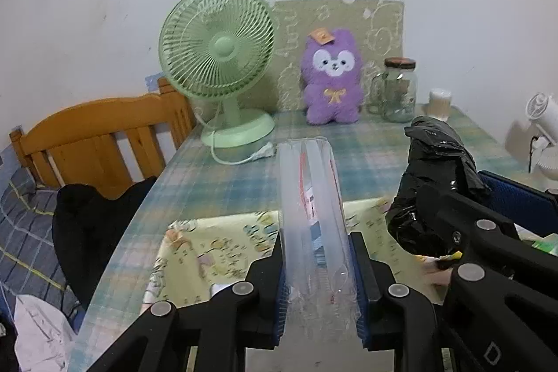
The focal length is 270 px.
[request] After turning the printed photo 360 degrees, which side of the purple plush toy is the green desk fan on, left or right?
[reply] left
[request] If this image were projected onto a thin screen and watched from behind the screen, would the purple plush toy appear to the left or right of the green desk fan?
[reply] left
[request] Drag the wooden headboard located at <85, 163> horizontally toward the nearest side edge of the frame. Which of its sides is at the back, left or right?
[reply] right
